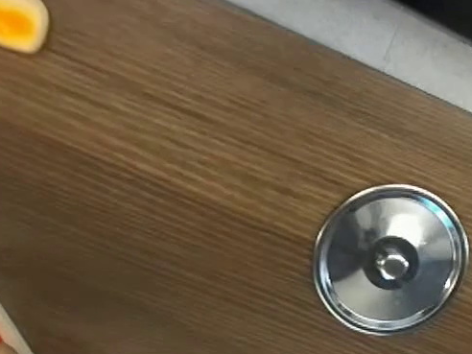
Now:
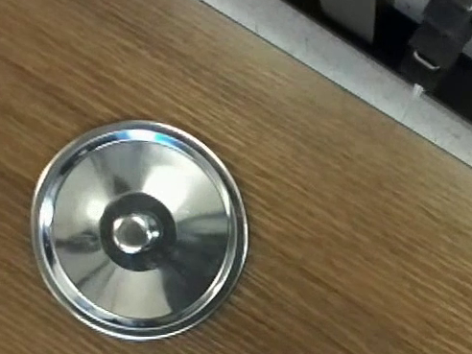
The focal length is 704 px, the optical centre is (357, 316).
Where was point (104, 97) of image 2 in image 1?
[357, 171]
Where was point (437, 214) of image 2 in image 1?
out of view
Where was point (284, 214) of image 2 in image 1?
out of view
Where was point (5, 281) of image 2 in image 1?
[296, 311]
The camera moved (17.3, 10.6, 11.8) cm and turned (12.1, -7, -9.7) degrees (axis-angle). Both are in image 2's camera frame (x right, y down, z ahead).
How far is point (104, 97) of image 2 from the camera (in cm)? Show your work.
In image 1: (357, 171)
Lens distortion: small
Corrected for the turn = (357, 171) rotated by (-12.1, 7, 9.7) degrees = (454, 330)
Parallax in x = 454 − 104 = 350 px
Pixels from centre = 454 − 357 = 97 px
Depth = (focal length × move right − pixels from centre × move ahead) ÷ parallax = (704 × 17.3 − 97 × 11.8) ÷ 350 = (12179.2 − 1144.6) ÷ 350 = 11034.6 ÷ 350 = 31.5 cm
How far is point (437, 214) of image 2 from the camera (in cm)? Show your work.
In image 1: out of view, so can't triangulate
Depth ≈ 31.5 cm
